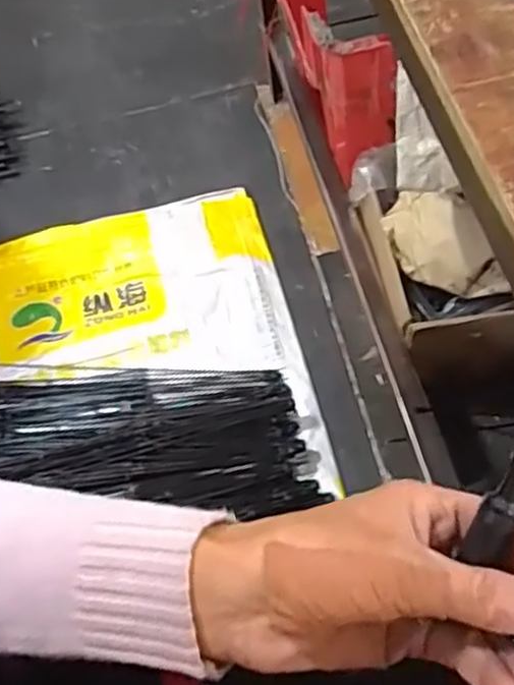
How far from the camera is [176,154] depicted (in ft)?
4.399

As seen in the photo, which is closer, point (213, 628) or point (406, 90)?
point (213, 628)

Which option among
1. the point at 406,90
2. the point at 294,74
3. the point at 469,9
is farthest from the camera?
the point at 294,74

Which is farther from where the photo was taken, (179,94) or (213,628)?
(179,94)

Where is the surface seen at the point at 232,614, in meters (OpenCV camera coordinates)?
(-0.008, 0.101, 0.286)

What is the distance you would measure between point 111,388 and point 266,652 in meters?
0.907

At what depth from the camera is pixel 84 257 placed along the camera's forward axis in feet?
4.151

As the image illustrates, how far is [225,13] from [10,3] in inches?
18.34

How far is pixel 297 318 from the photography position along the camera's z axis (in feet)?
3.896

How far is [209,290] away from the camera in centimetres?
121.0

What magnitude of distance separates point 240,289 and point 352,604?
0.953 metres

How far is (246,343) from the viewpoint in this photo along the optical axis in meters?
1.168

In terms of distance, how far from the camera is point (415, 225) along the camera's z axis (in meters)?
0.929

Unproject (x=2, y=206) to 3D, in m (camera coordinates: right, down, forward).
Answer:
(-0.459, -0.255, 1.341)

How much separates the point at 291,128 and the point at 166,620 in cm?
115.1

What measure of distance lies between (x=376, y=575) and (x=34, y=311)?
41.41 inches

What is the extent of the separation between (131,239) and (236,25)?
56.9 cm

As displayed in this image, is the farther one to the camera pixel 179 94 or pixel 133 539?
pixel 179 94

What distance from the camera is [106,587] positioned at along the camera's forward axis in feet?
1.011

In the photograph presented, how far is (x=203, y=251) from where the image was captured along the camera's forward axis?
1249 mm

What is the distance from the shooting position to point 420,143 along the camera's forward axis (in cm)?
76.4

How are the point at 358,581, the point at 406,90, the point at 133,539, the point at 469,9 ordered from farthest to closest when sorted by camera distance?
the point at 406,90 → the point at 469,9 → the point at 133,539 → the point at 358,581

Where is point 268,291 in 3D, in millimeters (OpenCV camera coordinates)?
(22, -89, 1206)
